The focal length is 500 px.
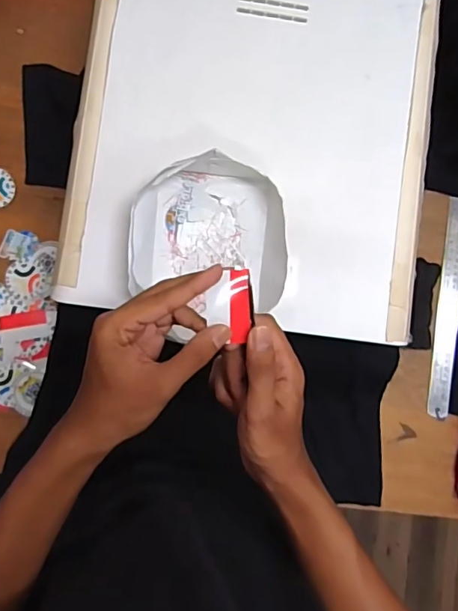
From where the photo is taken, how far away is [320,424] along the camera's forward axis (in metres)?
0.707

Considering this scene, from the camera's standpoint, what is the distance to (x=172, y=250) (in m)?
0.541

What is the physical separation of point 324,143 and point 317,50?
11.1 centimetres

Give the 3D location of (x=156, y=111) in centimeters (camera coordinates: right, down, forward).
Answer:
(-8.3, -22.2, 55.5)

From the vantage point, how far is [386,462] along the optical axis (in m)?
0.732

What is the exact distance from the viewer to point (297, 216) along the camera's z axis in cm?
55.6

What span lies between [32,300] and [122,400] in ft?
1.276

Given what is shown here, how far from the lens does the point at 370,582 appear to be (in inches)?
15.72

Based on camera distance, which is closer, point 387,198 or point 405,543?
point 387,198

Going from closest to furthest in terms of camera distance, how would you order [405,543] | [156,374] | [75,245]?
[156,374] < [75,245] < [405,543]

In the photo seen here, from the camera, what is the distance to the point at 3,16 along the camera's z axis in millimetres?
693

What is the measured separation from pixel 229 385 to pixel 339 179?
0.931ft

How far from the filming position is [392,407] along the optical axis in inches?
29.03

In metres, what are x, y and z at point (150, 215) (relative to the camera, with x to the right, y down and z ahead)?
(-0.084, -0.096, 0.523)

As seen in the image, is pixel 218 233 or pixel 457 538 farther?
pixel 457 538

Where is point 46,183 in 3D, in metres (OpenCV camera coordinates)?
(-0.260, -0.175, 0.697)

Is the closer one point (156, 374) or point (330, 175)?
point (156, 374)

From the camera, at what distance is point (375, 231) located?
0.564 meters

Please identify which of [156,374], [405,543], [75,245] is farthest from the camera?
[405,543]

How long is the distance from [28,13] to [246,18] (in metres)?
0.363

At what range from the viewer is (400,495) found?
0.733 m

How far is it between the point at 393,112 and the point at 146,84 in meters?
0.285

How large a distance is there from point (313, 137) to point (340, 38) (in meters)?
0.123
